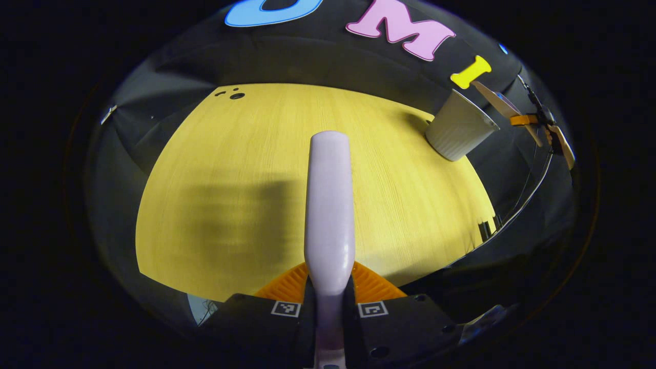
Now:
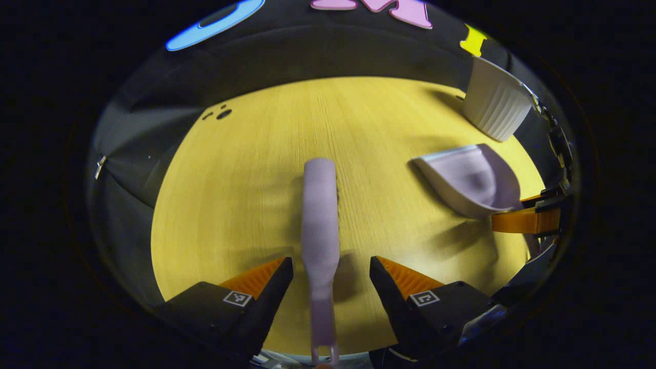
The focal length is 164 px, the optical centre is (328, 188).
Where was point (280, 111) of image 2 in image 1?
[286, 105]
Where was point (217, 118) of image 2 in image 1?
[230, 97]
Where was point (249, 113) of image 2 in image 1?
[259, 100]
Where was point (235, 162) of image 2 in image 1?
[246, 135]
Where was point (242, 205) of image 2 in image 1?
[250, 166]
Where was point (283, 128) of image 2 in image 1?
[288, 119]
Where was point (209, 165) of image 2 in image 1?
[219, 133]
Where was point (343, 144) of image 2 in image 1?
hidden
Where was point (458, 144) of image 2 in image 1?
[417, 159]
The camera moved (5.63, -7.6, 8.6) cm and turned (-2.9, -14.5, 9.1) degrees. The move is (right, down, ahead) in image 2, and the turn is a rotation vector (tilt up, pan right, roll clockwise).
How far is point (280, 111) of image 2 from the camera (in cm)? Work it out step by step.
In image 1: (286, 105)
Lens distortion: too large to triangulate
Estimated depth ~ 36.0 cm
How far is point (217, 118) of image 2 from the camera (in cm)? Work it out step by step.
In image 1: (230, 97)
Lens distortion: too large to triangulate
Estimated depth ~ 38.7 cm
